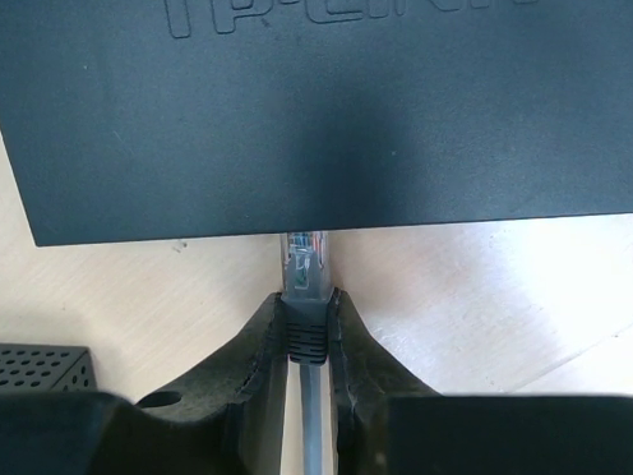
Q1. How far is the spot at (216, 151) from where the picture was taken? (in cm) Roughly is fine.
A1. It's 11 cm away.

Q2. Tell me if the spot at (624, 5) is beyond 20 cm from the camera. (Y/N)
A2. N

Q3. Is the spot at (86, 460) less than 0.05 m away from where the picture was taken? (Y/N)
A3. Y

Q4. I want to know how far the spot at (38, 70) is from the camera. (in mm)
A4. Depth: 105 mm.

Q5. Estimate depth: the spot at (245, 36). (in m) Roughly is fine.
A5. About 0.10 m from the camera.

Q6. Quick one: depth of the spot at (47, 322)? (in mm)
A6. 162 mm, roughly.

